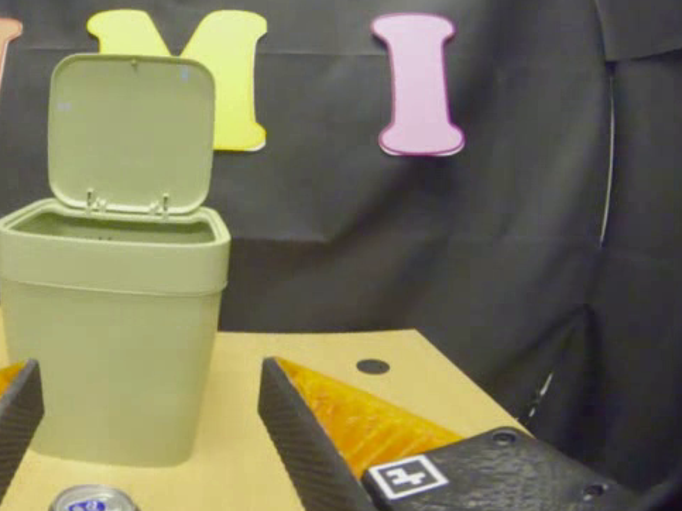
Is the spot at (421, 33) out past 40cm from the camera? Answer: Yes
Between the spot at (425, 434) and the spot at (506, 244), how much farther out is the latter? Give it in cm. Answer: The spot at (506, 244) is 79.7cm farther back.
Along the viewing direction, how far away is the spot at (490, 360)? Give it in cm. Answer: 98.8cm, roughly.
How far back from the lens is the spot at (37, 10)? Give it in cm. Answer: It's 59.4cm away.
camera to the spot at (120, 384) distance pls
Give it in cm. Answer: The camera is 34.8cm from the spot at (120, 384).
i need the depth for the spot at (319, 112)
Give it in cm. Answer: About 78.5cm from the camera.
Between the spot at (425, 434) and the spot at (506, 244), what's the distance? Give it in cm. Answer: The distance is about 86.5cm.
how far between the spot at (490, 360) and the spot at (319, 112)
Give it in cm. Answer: Approximately 72.7cm.
